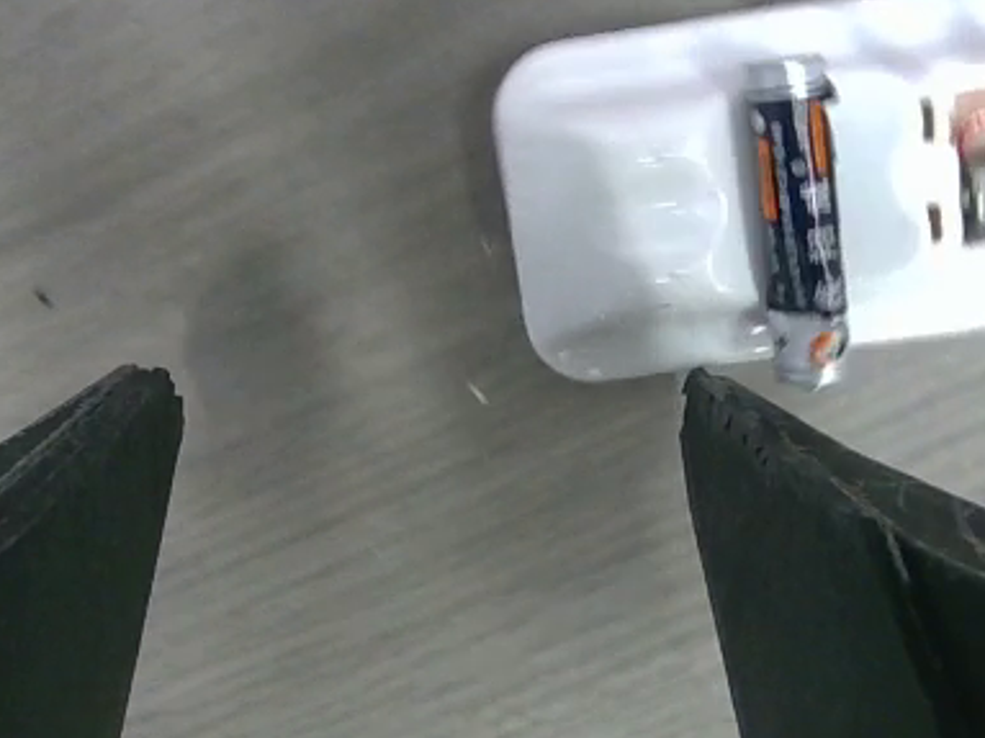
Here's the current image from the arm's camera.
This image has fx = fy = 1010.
Q: how long the battery at pixel [790, 91] in real life
(in cm)
A: That's around 4.8 cm.
